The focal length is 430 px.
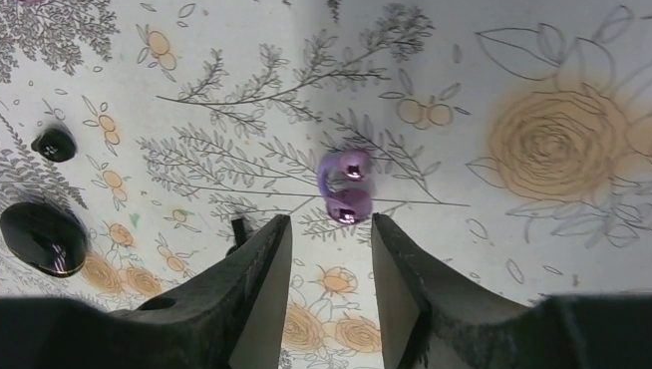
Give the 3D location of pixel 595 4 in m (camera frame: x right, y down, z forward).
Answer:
(0.073, -0.049, 0.113)

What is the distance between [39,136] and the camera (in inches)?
9.22

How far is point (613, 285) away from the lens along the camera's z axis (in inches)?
6.23

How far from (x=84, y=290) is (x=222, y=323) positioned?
31.0 cm

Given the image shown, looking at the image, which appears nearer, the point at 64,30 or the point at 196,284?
the point at 196,284

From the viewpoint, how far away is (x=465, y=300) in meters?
0.075

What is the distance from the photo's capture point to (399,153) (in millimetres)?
161

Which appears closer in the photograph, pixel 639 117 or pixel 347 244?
pixel 639 117

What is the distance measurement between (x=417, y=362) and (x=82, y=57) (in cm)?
19.5

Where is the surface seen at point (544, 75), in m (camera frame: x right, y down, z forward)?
(0.066, -0.033, 0.128)

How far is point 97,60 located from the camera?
0.191 metres

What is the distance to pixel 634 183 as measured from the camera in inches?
5.34

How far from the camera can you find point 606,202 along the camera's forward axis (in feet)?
0.467

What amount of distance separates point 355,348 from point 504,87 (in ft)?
0.538

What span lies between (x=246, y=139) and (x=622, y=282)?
0.156 metres

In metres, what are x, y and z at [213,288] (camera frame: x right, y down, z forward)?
(-0.022, 0.020, 0.084)

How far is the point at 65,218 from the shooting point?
26.9cm

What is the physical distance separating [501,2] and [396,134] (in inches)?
2.18

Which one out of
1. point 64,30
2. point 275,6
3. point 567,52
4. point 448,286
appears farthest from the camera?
point 64,30

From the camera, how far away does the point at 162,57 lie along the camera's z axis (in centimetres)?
17.7

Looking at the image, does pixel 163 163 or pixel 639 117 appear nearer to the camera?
pixel 639 117

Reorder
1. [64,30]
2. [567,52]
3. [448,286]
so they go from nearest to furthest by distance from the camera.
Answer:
[448,286], [567,52], [64,30]

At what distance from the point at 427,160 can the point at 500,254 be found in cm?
5.0
